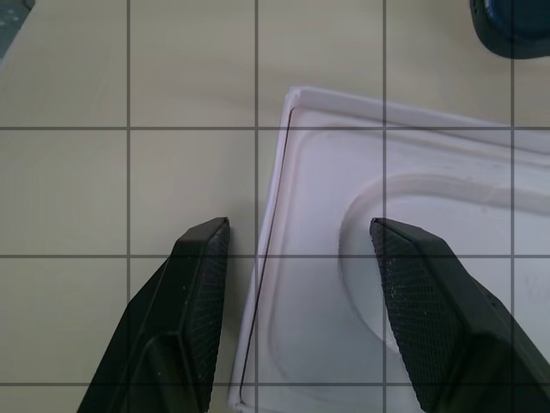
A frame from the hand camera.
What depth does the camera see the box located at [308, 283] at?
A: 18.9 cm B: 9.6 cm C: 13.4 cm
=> B
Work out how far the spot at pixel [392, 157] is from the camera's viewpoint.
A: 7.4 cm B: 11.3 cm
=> B
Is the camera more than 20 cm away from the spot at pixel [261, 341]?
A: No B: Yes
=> A
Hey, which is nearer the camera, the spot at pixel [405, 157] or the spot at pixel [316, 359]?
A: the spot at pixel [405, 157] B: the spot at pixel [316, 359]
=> B
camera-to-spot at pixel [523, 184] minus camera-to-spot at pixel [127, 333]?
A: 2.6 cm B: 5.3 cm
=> B
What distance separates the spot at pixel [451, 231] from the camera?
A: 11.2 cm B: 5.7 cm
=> A
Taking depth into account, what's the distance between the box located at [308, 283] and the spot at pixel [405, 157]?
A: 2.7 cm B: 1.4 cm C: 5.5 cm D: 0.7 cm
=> C
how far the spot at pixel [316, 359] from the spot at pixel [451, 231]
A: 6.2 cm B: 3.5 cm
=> A
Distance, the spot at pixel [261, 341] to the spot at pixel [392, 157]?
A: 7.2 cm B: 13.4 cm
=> A
